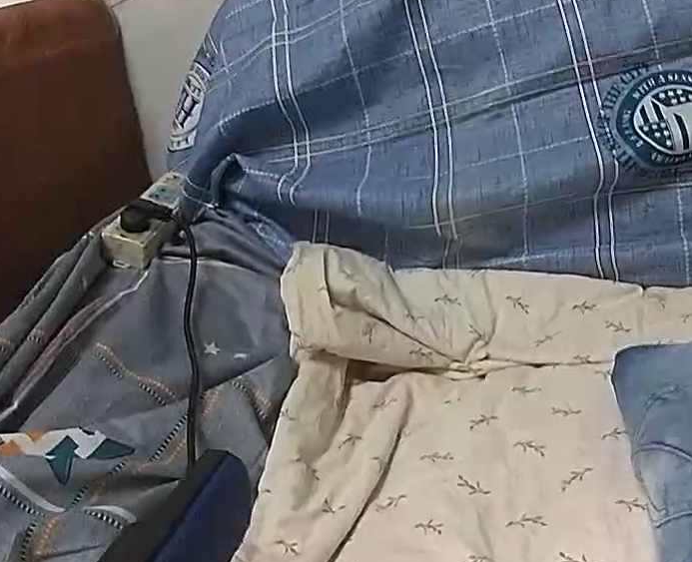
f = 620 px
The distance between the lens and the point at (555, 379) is 48.9 cm.
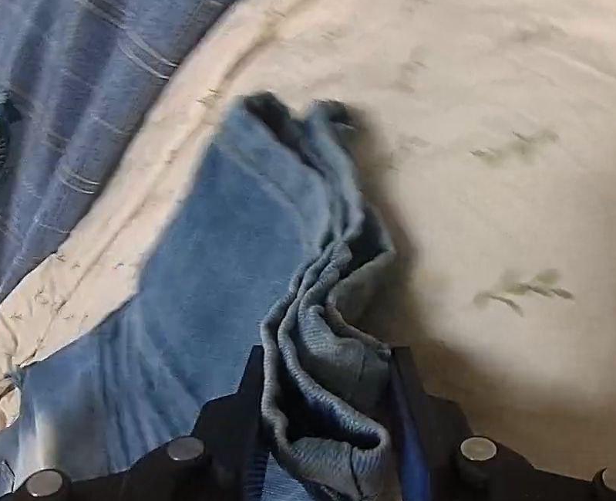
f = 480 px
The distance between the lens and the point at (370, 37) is 21.6 cm.
